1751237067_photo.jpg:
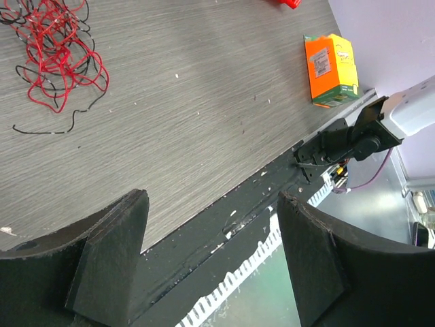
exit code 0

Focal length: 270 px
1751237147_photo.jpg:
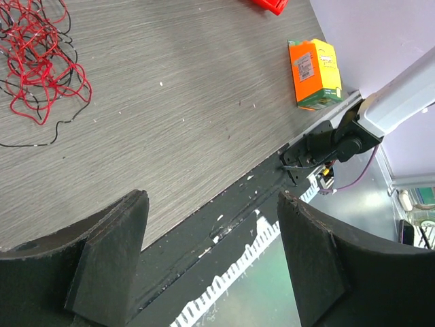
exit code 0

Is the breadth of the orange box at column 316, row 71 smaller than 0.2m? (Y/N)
Y.
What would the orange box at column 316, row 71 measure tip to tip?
0.14m.
